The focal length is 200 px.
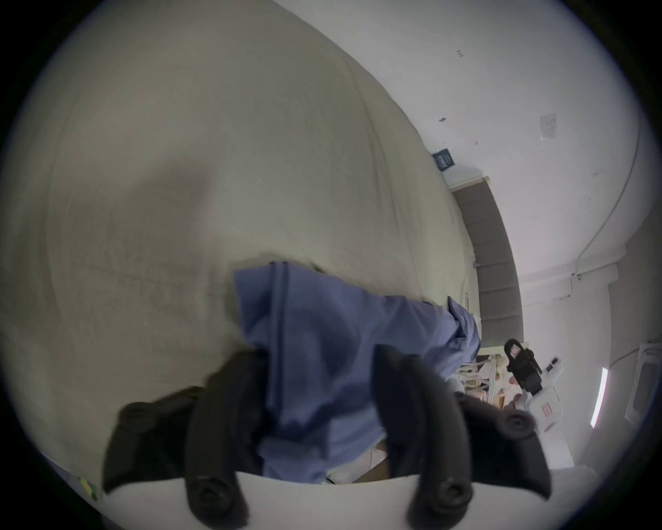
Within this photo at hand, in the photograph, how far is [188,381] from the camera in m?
0.062

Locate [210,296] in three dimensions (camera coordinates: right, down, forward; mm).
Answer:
(-57, 14, 80)

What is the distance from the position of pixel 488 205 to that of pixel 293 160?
1452 millimetres

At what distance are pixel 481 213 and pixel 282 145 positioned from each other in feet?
4.649

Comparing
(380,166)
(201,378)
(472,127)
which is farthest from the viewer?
(472,127)

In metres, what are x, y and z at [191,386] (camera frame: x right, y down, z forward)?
(-0.063, 0.054, 0.062)

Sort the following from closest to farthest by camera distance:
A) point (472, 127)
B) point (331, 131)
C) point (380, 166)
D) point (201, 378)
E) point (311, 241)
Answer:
point (201, 378) → point (311, 241) → point (331, 131) → point (380, 166) → point (472, 127)

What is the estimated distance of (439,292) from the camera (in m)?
0.349

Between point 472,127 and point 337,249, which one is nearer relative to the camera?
point 337,249

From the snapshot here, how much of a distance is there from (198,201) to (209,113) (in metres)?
0.071

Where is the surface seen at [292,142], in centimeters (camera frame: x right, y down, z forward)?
(-3.2, -10.2, 13.9)

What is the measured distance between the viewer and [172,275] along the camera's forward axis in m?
0.069

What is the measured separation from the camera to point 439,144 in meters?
0.969

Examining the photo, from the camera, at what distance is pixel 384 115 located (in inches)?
14.95

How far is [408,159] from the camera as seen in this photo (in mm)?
405

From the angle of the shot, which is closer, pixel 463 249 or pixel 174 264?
pixel 174 264

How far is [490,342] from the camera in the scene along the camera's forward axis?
0.808 m

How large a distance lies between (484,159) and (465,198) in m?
0.344

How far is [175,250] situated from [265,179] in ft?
0.235

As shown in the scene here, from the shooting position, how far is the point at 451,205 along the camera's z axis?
2.806 feet

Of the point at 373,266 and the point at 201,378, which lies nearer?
the point at 201,378

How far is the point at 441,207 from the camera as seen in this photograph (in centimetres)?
58.7
